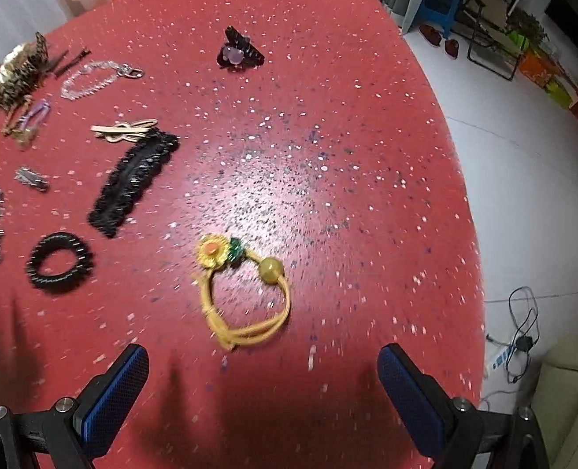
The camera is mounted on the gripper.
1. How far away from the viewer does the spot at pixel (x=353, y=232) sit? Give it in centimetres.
The camera is 15.6cm from the spot at pixel (x=353, y=232).
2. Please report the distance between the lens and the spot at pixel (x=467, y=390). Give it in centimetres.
13.3cm, roughly.
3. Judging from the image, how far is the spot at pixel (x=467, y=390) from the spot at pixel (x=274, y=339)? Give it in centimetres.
Around 14.2cm, point to point.
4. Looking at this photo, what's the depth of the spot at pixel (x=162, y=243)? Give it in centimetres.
Maybe 14.7cm.
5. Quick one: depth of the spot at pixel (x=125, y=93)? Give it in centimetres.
I'd say 18.1cm.
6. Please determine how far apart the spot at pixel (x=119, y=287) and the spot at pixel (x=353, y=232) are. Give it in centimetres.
~14.4cm
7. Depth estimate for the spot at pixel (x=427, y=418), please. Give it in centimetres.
Somewhere near 6.3cm.
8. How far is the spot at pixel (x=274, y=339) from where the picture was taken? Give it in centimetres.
It's 13.6cm away.
